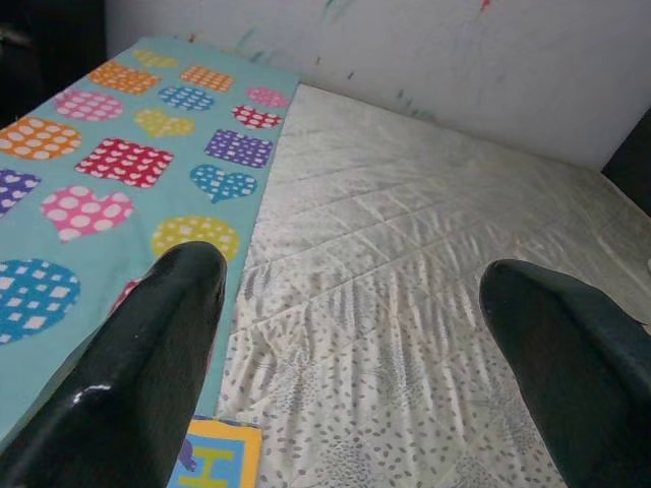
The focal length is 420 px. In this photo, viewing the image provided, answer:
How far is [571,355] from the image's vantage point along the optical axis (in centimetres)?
7.0

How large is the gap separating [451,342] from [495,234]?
0.421 metres

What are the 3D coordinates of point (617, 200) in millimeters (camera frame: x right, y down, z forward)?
(979, -156, 1420)

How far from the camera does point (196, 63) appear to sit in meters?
1.216

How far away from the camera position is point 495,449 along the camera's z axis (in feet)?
1.718

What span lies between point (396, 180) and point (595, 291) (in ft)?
3.242

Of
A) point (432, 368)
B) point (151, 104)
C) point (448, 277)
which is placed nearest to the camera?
point (432, 368)

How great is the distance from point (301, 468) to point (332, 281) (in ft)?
0.992

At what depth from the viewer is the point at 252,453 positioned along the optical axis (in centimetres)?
42.5

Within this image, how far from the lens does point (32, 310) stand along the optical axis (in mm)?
490

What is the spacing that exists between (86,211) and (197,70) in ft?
2.303

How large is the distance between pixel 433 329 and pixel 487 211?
0.512 m

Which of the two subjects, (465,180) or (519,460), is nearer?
(519,460)

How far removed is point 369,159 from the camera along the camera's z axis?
43.05 inches

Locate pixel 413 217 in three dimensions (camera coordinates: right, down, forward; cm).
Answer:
(18.1, -6.4, 92.4)

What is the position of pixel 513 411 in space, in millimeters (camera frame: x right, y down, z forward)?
(253, 232, 580)

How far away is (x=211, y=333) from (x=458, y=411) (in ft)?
1.767

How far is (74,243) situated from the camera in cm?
58.9

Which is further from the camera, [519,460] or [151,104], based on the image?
[151,104]

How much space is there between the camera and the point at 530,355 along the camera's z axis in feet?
0.274

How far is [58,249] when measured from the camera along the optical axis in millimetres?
572

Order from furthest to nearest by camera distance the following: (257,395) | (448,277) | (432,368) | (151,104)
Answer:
(151,104), (448,277), (432,368), (257,395)

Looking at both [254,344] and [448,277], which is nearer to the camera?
[254,344]
